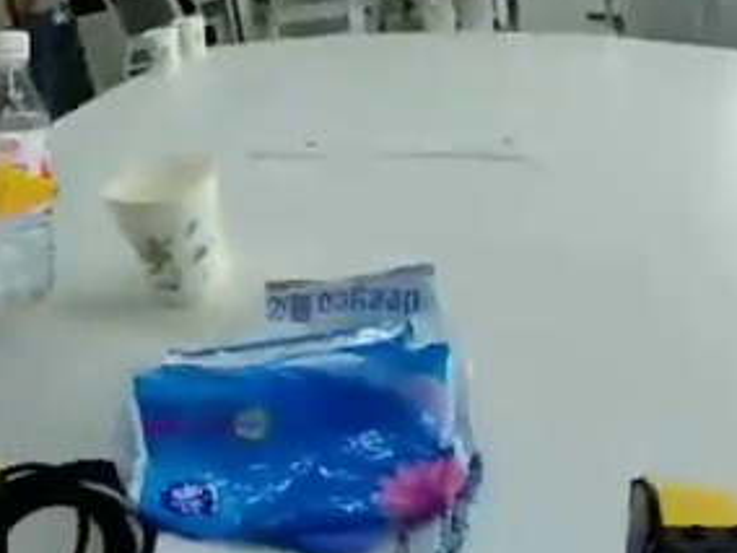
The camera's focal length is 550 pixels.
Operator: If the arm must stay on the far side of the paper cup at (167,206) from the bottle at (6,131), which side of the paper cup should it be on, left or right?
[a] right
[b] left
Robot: [a] right
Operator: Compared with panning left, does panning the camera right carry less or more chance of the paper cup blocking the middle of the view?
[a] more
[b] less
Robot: [b] less
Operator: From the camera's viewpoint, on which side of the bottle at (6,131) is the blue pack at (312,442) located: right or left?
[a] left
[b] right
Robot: [b] right
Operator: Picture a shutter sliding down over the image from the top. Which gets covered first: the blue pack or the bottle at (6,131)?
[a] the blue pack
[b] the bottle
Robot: [b] the bottle
